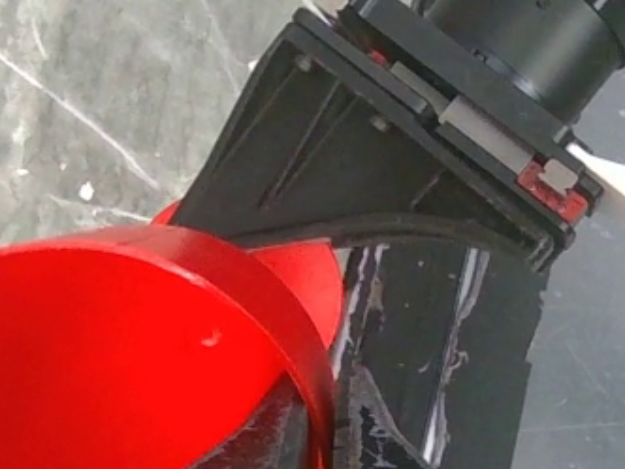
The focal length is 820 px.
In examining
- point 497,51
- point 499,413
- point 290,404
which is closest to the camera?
point 290,404

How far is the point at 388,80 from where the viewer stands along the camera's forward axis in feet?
0.731

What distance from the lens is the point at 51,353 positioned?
0.568ft

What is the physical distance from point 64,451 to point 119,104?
24.8cm

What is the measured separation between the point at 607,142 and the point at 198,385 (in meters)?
0.381

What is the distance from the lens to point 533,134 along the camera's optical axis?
21.5 centimetres

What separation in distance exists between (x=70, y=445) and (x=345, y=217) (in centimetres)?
10.0

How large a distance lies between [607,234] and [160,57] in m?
0.278

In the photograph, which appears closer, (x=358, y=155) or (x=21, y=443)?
(x=21, y=443)

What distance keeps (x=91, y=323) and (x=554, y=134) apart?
12.7 cm

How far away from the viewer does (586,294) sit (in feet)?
1.558

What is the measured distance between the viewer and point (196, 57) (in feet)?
1.354

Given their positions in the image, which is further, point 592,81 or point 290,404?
point 592,81

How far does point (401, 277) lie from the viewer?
0.436 m

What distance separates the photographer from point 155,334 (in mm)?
183

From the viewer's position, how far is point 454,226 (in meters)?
0.227

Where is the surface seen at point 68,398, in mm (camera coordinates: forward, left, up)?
(177, 52, -36)

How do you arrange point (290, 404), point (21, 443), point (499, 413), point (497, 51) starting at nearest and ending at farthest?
point (290, 404)
point (21, 443)
point (497, 51)
point (499, 413)

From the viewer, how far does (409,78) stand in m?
0.226

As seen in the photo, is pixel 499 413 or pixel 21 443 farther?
pixel 499 413

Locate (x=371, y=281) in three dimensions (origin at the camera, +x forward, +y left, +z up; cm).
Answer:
(43.1, -3.2, -2.5)

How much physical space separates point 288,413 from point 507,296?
35.8cm

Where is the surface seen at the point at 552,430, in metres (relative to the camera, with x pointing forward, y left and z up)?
(0.456, -0.139, -0.113)
